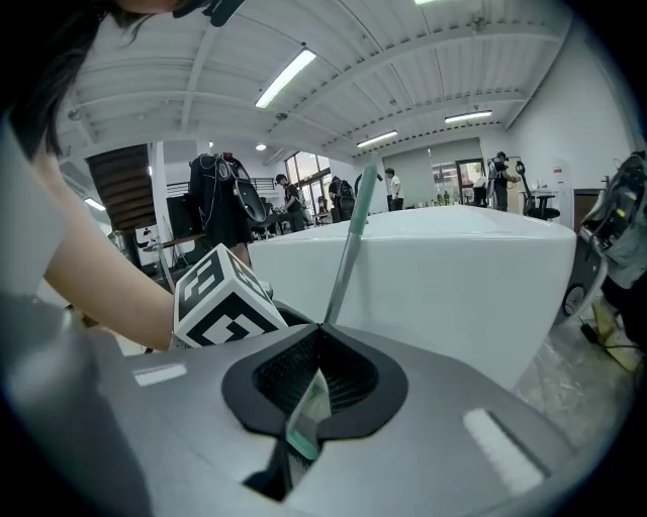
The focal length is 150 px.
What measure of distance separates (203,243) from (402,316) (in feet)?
10.69

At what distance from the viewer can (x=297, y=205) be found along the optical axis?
3.07 metres

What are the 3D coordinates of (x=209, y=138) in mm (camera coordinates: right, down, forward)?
(-2231, -2298, 2110)

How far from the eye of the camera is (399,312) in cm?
19.8

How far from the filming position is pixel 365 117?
2785 mm

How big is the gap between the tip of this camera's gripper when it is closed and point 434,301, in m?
0.16

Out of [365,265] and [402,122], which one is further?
[402,122]

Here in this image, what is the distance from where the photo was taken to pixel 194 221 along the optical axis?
1383 mm

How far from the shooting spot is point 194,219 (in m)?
1.38

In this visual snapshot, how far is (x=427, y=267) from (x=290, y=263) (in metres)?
0.26

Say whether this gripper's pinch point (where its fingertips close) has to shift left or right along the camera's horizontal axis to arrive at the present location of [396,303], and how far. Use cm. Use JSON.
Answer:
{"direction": "right", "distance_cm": 10.9}

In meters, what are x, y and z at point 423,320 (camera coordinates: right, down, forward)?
(0.135, 0.088, 0.179)

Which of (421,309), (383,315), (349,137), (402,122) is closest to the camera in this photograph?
(421,309)

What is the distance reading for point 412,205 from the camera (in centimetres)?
467.5

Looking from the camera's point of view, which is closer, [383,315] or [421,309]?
[421,309]

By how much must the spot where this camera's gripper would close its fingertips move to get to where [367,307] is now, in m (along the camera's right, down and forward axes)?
(0.077, 0.029, 0.127)

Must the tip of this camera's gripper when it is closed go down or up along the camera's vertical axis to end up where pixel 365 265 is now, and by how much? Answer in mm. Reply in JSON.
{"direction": "up", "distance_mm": 40}

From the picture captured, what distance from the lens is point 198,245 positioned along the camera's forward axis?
7.711 ft

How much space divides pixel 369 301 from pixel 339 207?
9.806ft

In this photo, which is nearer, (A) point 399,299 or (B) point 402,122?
(A) point 399,299

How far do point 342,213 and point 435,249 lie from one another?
9.595 ft

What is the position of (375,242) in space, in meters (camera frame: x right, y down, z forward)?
(0.068, -0.018, 0.196)

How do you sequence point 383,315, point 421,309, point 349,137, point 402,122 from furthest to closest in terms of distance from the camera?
point 349,137
point 402,122
point 383,315
point 421,309

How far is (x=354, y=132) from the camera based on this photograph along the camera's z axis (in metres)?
3.50

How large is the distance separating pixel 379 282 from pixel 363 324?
0.09 m

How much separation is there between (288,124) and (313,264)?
3.88 meters

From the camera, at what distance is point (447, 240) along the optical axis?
0.461 ft
